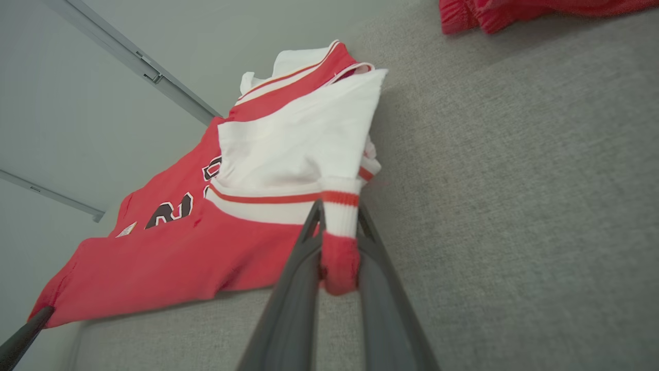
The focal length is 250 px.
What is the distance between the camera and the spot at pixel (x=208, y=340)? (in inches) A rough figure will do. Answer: The camera is 6 inches from the spot at pixel (x=208, y=340).
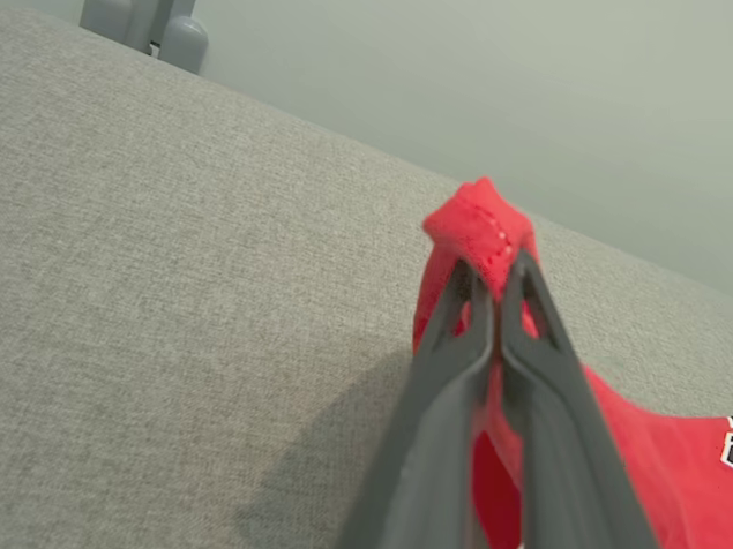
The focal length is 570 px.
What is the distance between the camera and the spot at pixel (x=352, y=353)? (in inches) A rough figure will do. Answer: The camera is 8 inches from the spot at pixel (x=352, y=353).
